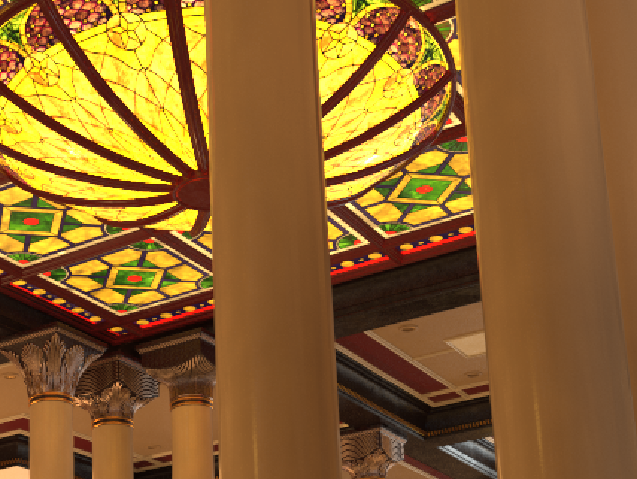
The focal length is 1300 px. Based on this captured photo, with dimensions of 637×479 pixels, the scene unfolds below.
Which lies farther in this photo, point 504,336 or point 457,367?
point 457,367

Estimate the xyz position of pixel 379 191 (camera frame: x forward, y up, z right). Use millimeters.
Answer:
(9360, 316, 419)

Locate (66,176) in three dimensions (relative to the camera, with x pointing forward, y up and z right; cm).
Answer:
(786, 36, -151)

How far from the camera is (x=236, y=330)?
145 inches

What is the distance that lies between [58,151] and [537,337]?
4968mm

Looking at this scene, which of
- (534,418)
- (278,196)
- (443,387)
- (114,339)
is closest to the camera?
(534,418)

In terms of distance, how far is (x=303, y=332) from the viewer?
367 cm

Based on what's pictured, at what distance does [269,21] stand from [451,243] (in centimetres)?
627

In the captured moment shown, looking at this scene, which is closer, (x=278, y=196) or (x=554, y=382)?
(x=554, y=382)

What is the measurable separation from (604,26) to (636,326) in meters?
1.04

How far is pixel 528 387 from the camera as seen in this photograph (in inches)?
126

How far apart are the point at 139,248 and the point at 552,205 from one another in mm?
6827

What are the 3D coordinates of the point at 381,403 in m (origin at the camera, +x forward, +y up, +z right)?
(13.21, -1.67, 0.66)

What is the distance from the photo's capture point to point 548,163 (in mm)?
3421

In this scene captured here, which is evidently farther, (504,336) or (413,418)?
(413,418)

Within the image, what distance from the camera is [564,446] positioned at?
122 inches

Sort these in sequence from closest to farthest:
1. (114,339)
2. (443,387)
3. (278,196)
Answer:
(278,196) < (114,339) < (443,387)

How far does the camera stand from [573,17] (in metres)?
3.65

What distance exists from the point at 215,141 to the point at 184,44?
10.1 feet

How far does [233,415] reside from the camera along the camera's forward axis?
360 cm

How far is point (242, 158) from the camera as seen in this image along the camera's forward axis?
153 inches

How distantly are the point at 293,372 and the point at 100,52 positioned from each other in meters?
3.85

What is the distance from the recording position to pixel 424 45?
753 cm
